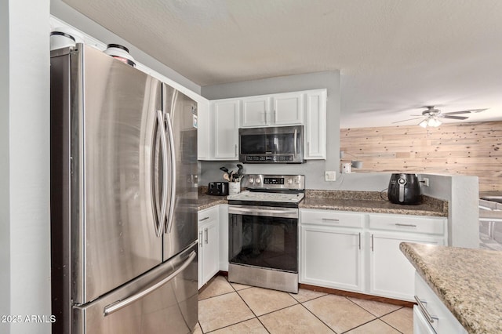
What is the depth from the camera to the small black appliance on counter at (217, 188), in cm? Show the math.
Edges: (207, 188), (228, 189)
Actual size parallel to the image plane: about 26.1 cm
Size in the image = sqrt((228 - 207)^2 + (189 - 188)^2) = 21 px
Focal length: about 230 px
Depth = focal length * actual size / size in the image = 230 * 26.1 / 21 = 285.9 cm
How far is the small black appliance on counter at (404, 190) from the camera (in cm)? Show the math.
Edges: (387, 190), (421, 190)
Actual size parallel to the image plane: about 33.0 cm
Size in the image = 421 - 387 = 34 px
Depth = focal length * actual size / size in the image = 230 * 33.0 / 34 = 223.2 cm
